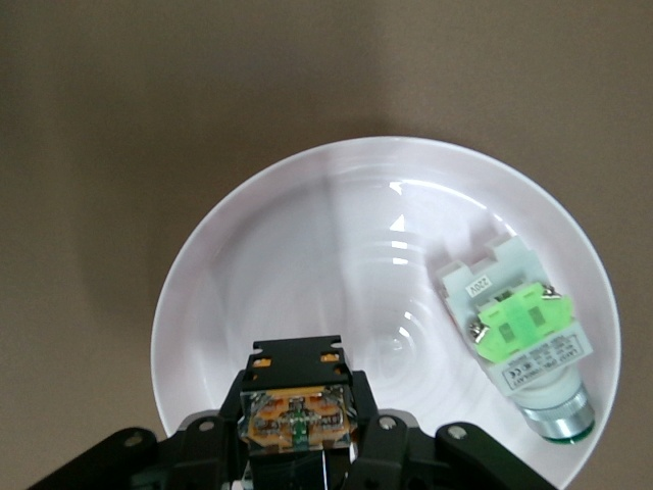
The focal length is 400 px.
deeper object, the pink plate at pixel <327, 235> vs the orange switch at pixel <298, 413>	the pink plate
point <256, 328> depth from viewpoint	17.0 centimeters
measured distance the orange switch at pixel <298, 413> to the green-marked component at pixel <522, 331>	8.4 centimeters
true distance the pink plate at pixel <327, 235> to point <606, 244>	11.8 centimeters
point <54, 270> depth value	16.8 centimeters
measured depth of point <591, 428>	15.0 centimeters
